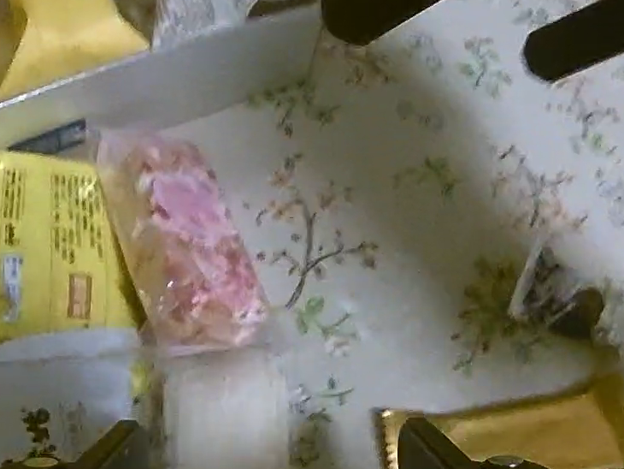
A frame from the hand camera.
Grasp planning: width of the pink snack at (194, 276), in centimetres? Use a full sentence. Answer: The real width of the pink snack at (194, 276) is roughly 3.6 cm.
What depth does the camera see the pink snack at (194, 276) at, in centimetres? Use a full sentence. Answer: Measured from the camera, the pink snack at (194, 276) is 18.3 cm away.
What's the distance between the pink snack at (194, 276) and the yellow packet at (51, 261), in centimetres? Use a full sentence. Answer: The distance separating the pink snack at (194, 276) and the yellow packet at (51, 261) is roughly 4.6 cm.
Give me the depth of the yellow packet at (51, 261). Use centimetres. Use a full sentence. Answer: The yellow packet at (51, 261) sits 18.9 cm from the camera.
